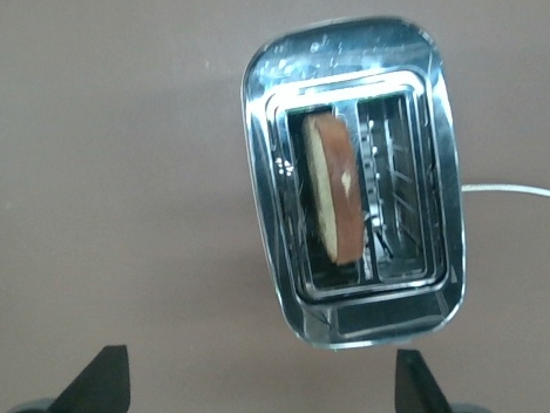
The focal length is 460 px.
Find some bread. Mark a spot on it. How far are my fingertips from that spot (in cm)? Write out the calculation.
Where the fingertips would meet: at (267, 359), depth ≈ 16.4 cm
Bread: at (332, 163), depth ≈ 28.7 cm
Ahead = object depth - fingertip depth = 28.7 - 16.4 = 12.3 cm
Right of the fingertips ≈ 3.3 cm
Down from the fingertips ≈ -7.9 cm
Straight-line distance = √(ahead² + right² + down²) = √(12.3² + 3.3² + (-7.9)²) = 15.0 cm
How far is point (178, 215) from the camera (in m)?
0.53
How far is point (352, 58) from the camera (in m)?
0.32
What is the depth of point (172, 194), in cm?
53.0
